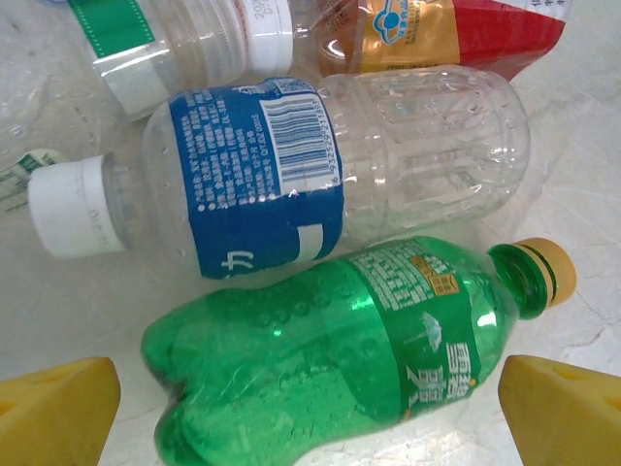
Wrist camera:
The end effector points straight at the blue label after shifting 4 mm right and 40 mm up.
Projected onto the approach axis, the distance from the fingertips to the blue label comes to 37 mm.
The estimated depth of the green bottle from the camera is 109 mm.
